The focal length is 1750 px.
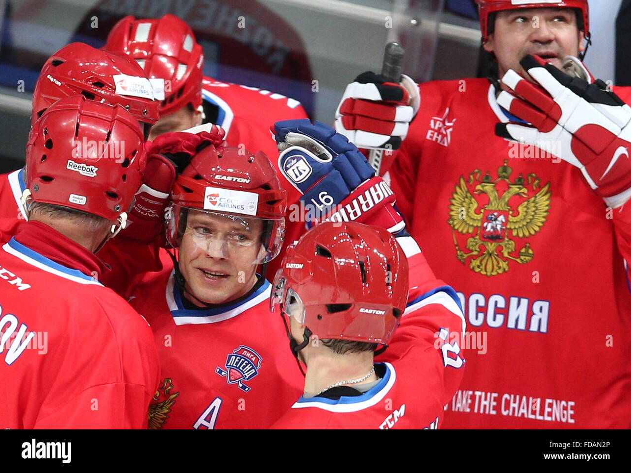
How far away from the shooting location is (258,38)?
859 centimetres

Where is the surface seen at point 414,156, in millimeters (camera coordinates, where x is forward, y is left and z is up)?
(6582, -372, 300)

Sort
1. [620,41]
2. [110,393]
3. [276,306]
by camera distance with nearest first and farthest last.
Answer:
[110,393] → [276,306] → [620,41]

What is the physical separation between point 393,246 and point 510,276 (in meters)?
1.84

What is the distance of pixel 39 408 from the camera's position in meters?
4.03

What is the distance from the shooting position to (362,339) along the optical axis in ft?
13.6

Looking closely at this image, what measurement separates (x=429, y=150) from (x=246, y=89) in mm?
1789

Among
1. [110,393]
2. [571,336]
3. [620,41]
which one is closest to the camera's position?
[110,393]

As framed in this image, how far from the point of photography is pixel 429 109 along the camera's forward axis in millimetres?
6605

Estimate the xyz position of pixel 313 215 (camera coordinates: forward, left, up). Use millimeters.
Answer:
(5348, 6, 63)

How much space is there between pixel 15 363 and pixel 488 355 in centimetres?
263

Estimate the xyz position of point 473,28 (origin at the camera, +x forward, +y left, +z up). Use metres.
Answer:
(8.21, -0.74, 0.97)

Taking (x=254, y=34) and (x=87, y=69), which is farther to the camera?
(x=254, y=34)

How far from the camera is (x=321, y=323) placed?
13.7 feet

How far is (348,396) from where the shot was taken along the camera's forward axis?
4047 mm

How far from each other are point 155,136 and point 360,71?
7.22 ft

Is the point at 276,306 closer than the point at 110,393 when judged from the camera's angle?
No

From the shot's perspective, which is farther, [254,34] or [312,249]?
[254,34]

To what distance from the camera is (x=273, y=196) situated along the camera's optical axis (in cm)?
497

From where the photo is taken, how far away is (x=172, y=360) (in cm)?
499

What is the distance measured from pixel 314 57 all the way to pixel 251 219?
367cm

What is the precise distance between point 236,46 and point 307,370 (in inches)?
179

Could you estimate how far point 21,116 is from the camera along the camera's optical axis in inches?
332
